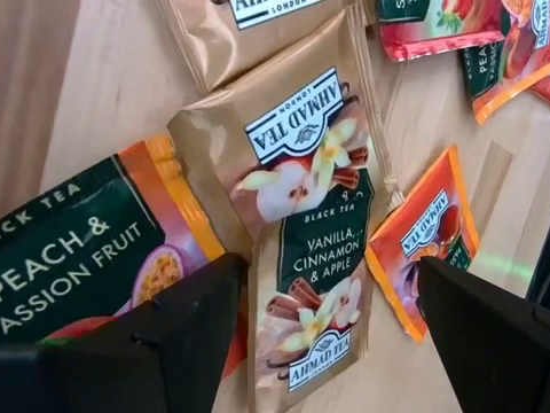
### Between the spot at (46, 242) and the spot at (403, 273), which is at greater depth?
spot at (403, 273)

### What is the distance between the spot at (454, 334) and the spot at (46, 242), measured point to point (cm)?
9.2

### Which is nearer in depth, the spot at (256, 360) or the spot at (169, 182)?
spot at (169, 182)

